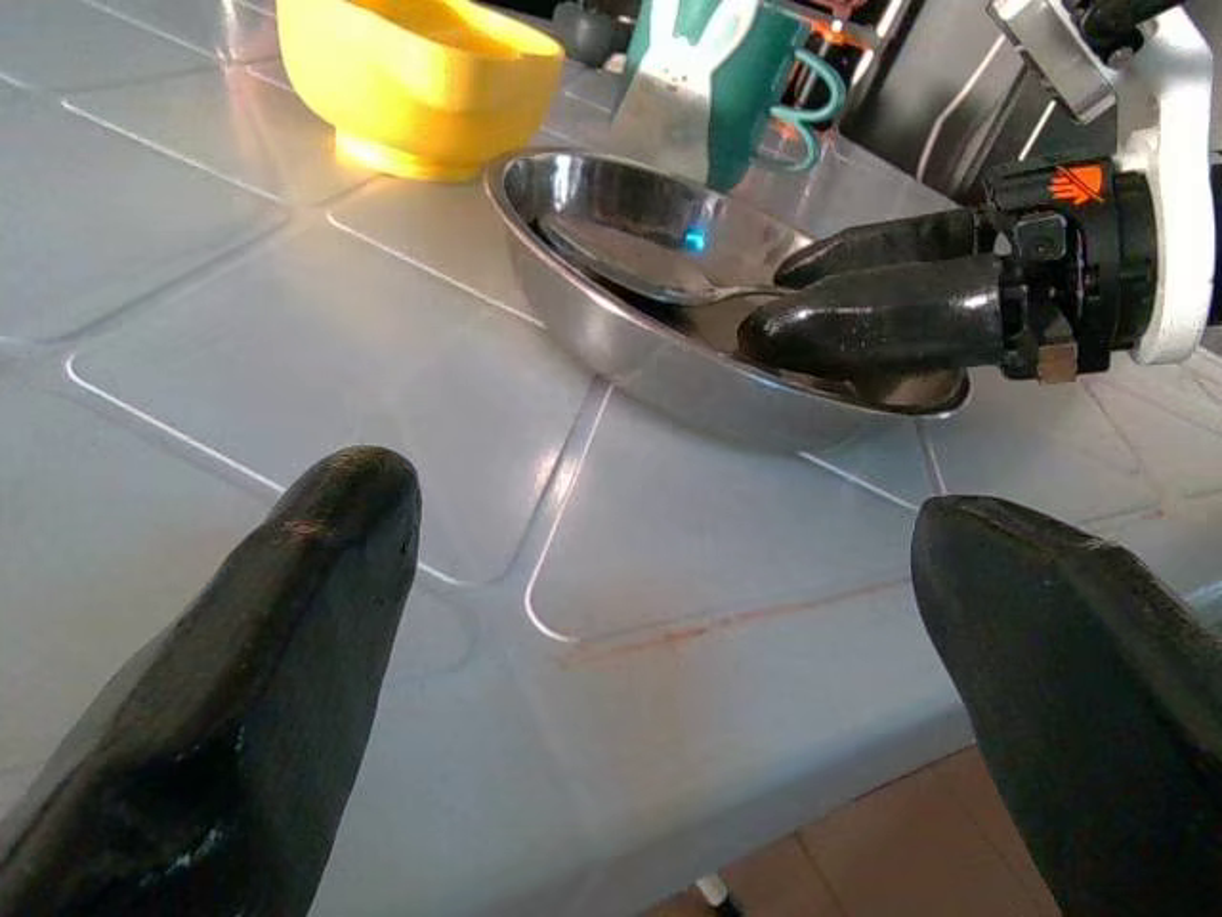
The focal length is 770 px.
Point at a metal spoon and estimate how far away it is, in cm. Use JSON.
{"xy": [617, 256], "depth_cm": 26.7}
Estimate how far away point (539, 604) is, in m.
0.146
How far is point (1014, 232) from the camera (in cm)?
19.7
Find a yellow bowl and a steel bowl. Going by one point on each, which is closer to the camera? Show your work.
Yellow bowl: pixel (430, 86), depth ≈ 24.9 cm
Steel bowl: pixel (669, 354), depth ≈ 19.2 cm
Depths: 19.2 < 24.9
Closer: steel bowl
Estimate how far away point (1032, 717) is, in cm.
7.6
